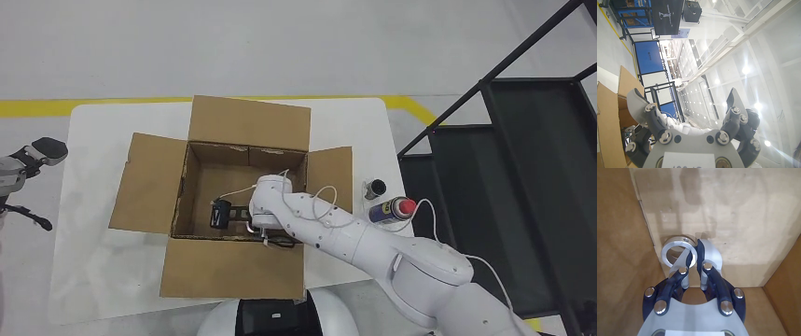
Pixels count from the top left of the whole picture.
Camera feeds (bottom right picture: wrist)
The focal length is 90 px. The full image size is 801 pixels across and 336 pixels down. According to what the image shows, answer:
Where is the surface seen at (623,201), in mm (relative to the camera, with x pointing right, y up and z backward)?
(-70, 46, -72)

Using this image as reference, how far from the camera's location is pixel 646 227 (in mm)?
112

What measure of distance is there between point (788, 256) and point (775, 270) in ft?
0.138

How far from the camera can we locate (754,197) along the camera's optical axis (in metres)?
0.092

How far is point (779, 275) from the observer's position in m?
0.164

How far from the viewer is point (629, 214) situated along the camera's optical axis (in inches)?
3.22

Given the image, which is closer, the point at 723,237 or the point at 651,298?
the point at 651,298

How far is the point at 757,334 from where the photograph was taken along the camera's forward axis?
0.142 m

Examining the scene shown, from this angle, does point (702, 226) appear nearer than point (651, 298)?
No

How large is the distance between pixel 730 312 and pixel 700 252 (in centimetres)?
6.7

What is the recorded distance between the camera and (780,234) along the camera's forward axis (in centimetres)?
12.1

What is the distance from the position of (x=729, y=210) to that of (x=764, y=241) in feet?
0.244

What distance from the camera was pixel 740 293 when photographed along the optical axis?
6.9 centimetres

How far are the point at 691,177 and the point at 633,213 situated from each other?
7.1cm

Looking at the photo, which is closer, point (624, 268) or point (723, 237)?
point (624, 268)

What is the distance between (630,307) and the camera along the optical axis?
0.278 ft

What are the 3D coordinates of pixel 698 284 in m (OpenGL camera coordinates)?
(-0.003, -0.070, -0.195)
